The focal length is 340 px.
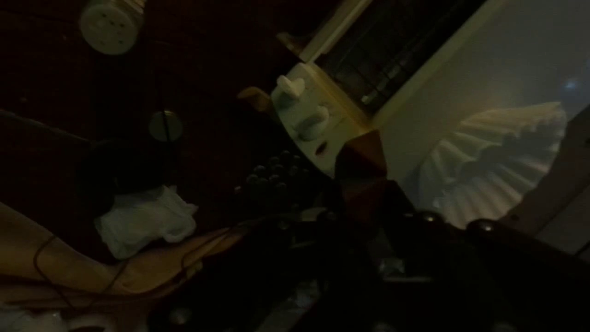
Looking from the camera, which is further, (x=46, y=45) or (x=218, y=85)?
(x=218, y=85)

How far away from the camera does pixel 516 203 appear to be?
36.4 centimetres

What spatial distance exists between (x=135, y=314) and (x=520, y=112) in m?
0.660

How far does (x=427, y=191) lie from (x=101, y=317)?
0.600 meters

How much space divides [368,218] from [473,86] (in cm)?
20.9

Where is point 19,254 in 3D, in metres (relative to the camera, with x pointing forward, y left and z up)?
(0.468, 0.384, -0.120)

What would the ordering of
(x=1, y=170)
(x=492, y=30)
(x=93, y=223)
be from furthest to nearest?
(x=93, y=223)
(x=1, y=170)
(x=492, y=30)

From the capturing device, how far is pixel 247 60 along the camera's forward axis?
16.84 inches

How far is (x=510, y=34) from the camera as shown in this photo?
0.282m

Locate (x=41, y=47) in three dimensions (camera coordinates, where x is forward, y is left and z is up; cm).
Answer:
(35.2, 26.6, 12.4)

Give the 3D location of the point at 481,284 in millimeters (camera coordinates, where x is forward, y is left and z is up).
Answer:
(84, -46, -29)

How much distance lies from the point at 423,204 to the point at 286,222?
0.242m

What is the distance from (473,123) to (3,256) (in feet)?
1.962

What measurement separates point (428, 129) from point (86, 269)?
0.518 metres

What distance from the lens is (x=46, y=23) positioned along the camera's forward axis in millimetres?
341

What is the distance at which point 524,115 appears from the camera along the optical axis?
0.914ft

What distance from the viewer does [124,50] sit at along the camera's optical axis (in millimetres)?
294

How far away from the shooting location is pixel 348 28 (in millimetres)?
412

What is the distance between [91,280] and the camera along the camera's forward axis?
1.675 feet

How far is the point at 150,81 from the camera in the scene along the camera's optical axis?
15.93 inches

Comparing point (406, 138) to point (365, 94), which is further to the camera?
point (365, 94)

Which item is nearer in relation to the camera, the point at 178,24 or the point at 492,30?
the point at 492,30

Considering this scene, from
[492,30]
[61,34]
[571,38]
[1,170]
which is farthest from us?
[1,170]
